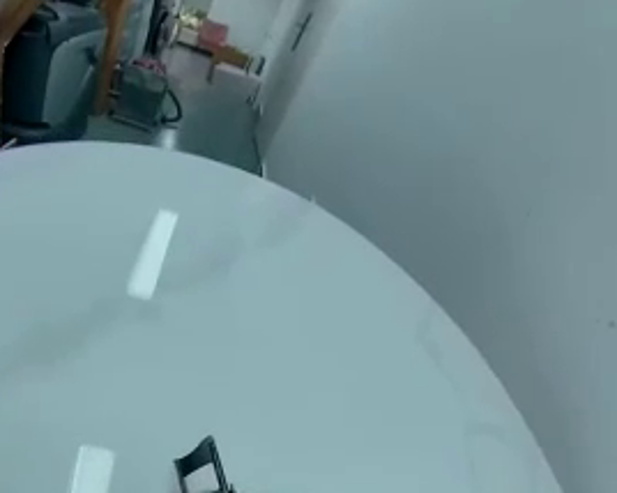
Estimate the distance between the camera and the white round table at pixel column 74, row 323. [mm] Leave out the unit. -> 161
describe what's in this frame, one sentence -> A glossy, pale, round-edged tabletop fills most of the view, with a small dark object at the bottom edge, a plain wall on the right and a cluttered room with chairs or equipment at the top left.
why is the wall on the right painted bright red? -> It isn't red, it's pale grey or white.
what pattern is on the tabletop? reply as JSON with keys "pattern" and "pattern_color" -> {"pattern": "faint marble-like veining", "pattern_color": "grey"}
